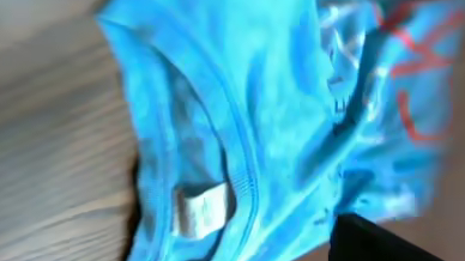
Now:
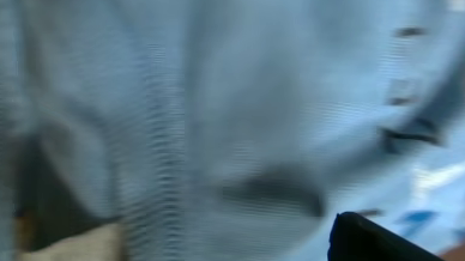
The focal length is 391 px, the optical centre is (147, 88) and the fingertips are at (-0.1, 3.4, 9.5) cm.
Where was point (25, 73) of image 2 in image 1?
[173, 117]
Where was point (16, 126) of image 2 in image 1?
[169, 145]
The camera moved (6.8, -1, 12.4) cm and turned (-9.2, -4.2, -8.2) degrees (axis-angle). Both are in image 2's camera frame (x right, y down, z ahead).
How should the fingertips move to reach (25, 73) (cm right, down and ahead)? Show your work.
Same point in image 1: (173, 117)
Lens distortion: small
With the camera's turn undone = (173, 117) rotated by (9.2, 4.2, 8.2) degrees = (202, 60)
Shift in x = 202 - 25 = 177 px
Pixels from centre = 202 - 147 = 55 px
Depth = (focal length * move right - pixels from centre * move ahead) / shift = (391 * 6.8 - 55 * 12.4) / 177 = (2658.8 - 682) / 177 = 1976.8 / 177 = 11.2 cm
Right of the camera = (x - centre x) * depth / focal length = (25 - 147) * 11.2 / 391 = -3.5 cm
Down from the camera = (y - centre y) * depth / focal length = (73 - 88) * 11.2 / 391 = -0.4 cm
From the fingertips = (right, down, depth) - fingertips = (-3.5, -0.4, 11.2) - (-0.1, 3.4, 9.5) = (-3.4, -3.8, 1.7) cm
Is that point where the fingertips would close? no
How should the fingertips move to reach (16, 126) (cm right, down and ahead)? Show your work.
Same point in image 1: (169, 145)
Lens distortion: small
With the camera's turn undone = (169, 145) rotated by (9.2, 4.2, 8.2) degrees = (194, 87)
Shift in x = 194 - 16 = 178 px
Pixels from centre = 194 - 147 = 47 px
Depth = (focal length * move right - pixels from centre * move ahead) / shift = (391 * 6.8 - 47 * 12.4) / 178 = (2658.8 - 582.8) / 178 = 2076 / 178 = 11.7 cm
Right of the camera = (x - centre x) * depth / focal length = (16 - 147) * 11.7 / 391 = -3.9 cm
Down from the camera = (y - centre y) * depth / focal length = (126 - 88) * 11.7 / 391 = 1.1 cm
From the fingertips = (right, down, depth) - fingertips = (-3.9, 1.1, 11.7) - (-0.1, 3.4, 9.5) = (-3.8, -2.3, 2.2) cm
Is that point where the fingertips would close? no
